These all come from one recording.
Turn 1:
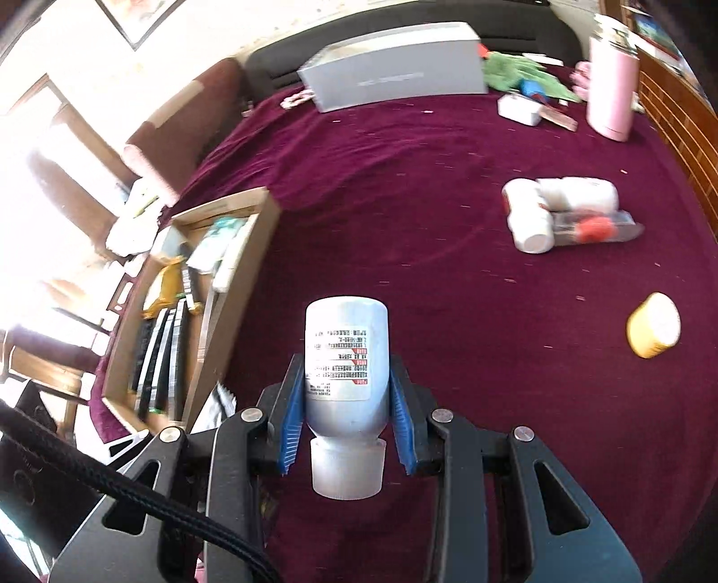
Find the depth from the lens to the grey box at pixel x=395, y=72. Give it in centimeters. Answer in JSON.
{"result_cm": 30.2}
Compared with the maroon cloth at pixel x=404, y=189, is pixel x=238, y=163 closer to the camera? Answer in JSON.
{"result": false}
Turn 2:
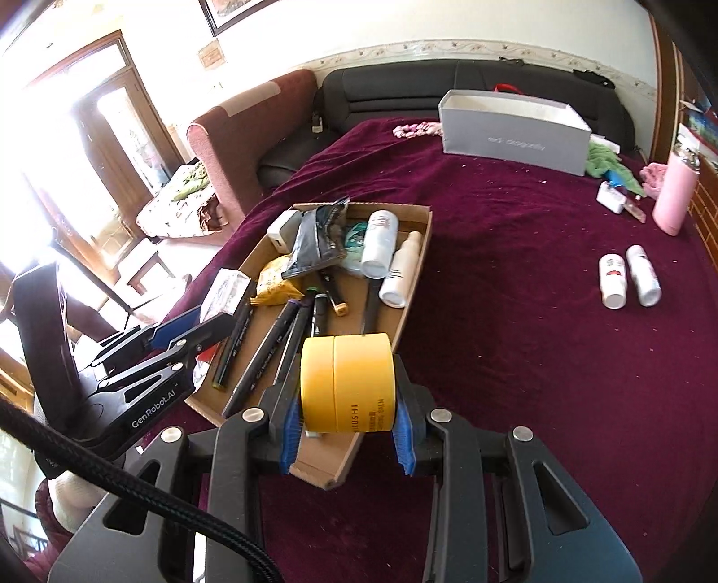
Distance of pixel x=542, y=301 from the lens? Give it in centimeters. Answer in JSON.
{"result_cm": 23.0}
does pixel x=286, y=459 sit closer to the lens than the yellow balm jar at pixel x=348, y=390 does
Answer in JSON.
{"result": true}
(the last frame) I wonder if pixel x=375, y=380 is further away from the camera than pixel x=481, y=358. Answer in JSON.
{"result": false}
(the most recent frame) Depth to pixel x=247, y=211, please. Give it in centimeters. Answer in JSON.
{"result_cm": 138.4}
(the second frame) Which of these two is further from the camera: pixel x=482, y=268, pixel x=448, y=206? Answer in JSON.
{"result": "pixel x=448, y=206"}
